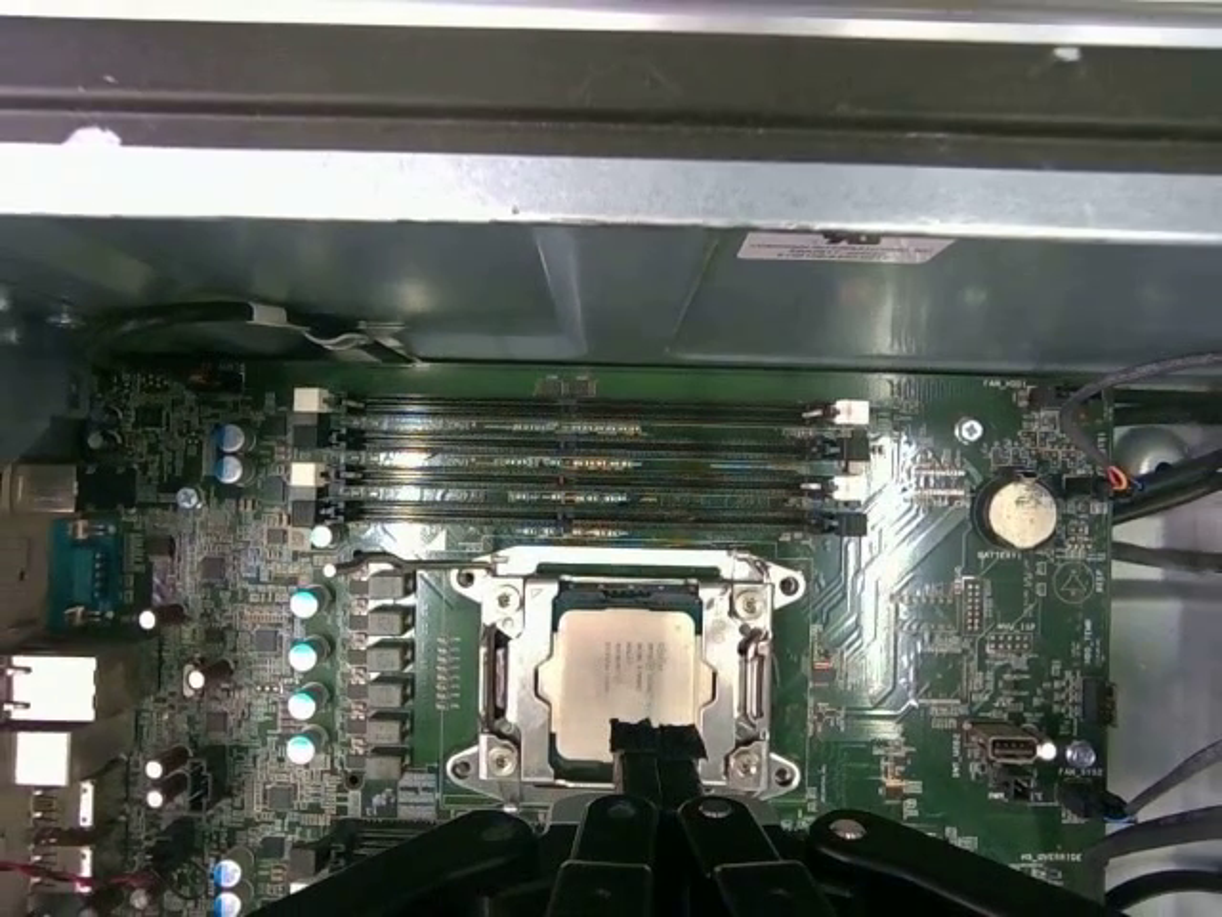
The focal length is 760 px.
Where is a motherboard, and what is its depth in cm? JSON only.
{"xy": [379, 593], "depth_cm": 21.8}
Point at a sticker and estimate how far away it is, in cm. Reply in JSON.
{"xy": [760, 247], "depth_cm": 11.5}
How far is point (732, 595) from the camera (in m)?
0.217
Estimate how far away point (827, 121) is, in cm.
7.3
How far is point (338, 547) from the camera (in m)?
0.224
